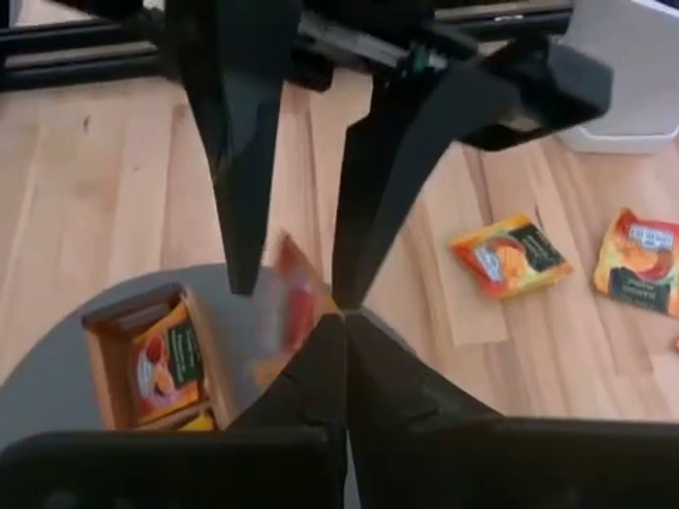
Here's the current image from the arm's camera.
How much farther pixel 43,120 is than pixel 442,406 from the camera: 378mm.
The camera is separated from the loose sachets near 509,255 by 377mm.
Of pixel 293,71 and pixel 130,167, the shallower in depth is pixel 293,71.
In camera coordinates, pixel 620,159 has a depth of 424mm.
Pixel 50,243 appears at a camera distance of 386mm.
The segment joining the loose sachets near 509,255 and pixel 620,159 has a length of 147mm.
